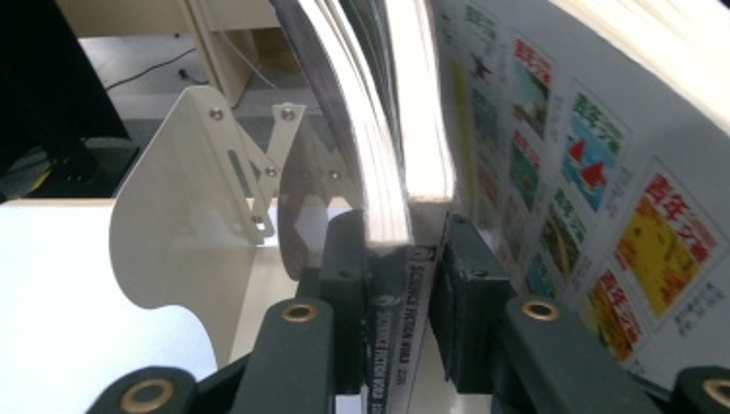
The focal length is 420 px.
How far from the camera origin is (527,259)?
18.0cm

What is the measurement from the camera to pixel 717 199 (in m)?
0.076

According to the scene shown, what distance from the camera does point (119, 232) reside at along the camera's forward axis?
0.208 m

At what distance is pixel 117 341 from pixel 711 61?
40.6 centimetres

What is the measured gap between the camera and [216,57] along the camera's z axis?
5.201 feet

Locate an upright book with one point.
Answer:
[404,109]

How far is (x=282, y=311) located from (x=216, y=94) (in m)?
0.248

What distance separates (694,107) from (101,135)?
1742 mm

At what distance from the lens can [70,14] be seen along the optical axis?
4.907 ft

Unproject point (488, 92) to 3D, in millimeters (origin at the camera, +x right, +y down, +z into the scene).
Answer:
(49, -45, 169)

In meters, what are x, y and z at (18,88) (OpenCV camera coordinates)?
(-1.037, -0.354, 1.247)

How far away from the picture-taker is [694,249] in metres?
0.084

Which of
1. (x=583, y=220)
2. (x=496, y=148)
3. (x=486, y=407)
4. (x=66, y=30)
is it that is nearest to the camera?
(x=583, y=220)

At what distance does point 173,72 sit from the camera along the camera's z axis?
1991 mm

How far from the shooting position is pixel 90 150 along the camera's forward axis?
1.555 metres

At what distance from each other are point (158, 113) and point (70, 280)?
5.139ft

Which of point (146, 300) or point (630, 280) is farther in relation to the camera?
point (146, 300)

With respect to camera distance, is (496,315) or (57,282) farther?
(57,282)

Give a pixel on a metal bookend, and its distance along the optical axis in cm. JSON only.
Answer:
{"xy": [189, 205], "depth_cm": 27.6}
